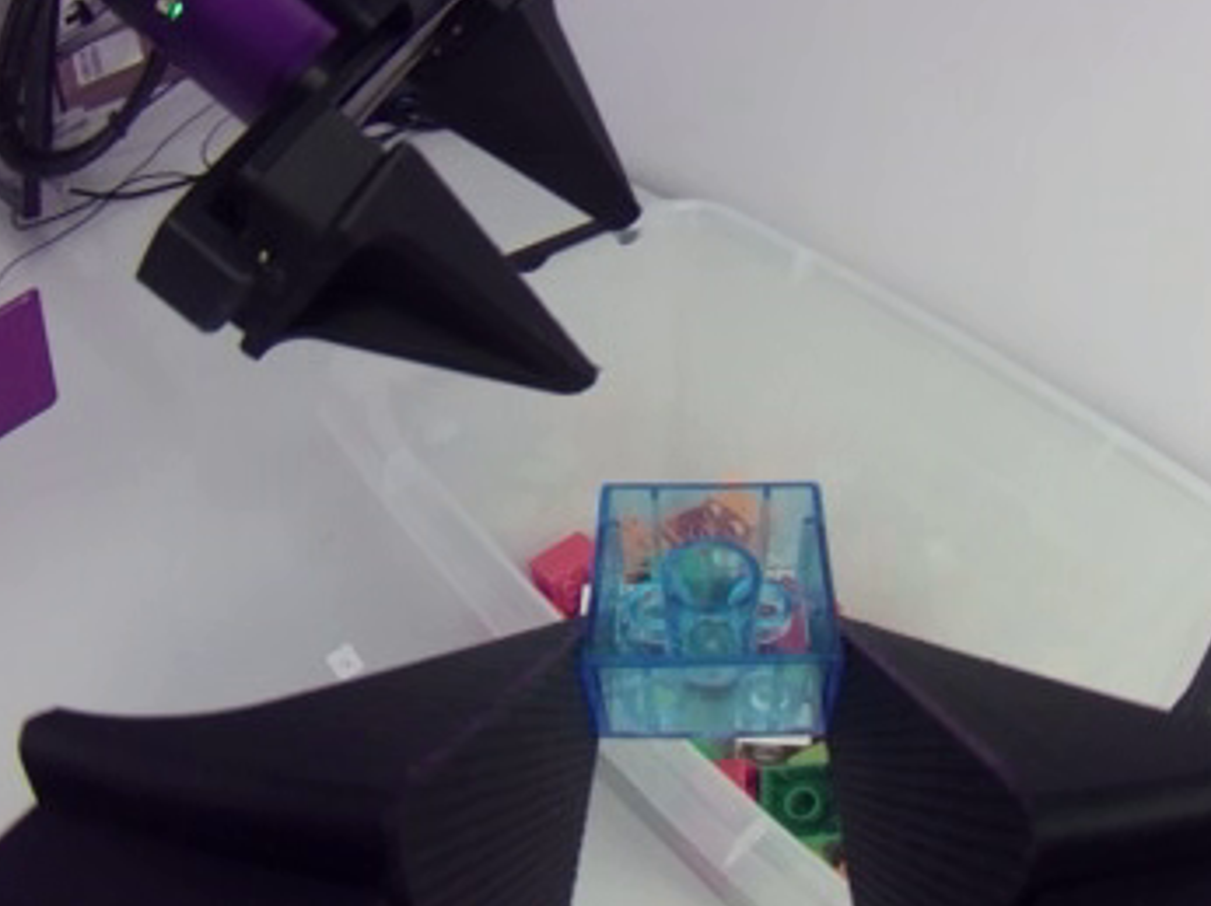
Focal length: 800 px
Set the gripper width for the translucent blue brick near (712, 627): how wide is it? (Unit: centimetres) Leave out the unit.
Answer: 3.2
